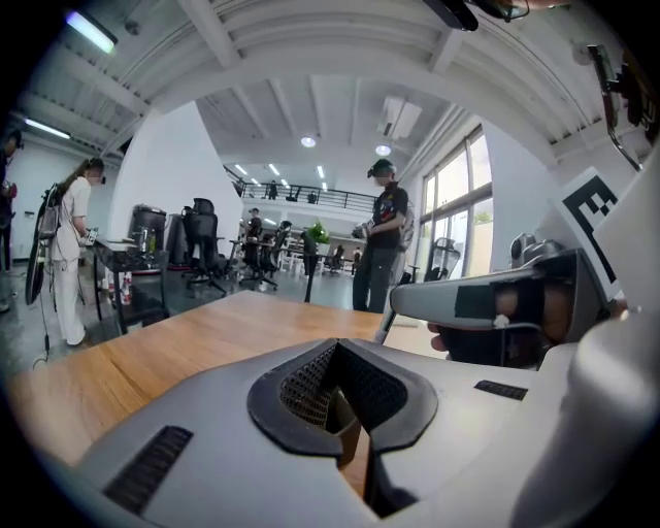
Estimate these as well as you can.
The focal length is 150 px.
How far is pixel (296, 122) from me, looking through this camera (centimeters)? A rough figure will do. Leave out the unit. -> 466
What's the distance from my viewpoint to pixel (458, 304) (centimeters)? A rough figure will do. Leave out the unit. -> 9
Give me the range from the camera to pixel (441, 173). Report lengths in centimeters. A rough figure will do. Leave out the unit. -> 400
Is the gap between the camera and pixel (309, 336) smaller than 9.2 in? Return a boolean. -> false
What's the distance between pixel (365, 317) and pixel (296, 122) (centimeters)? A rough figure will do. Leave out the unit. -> 703
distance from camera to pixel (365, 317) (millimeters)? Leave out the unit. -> 738
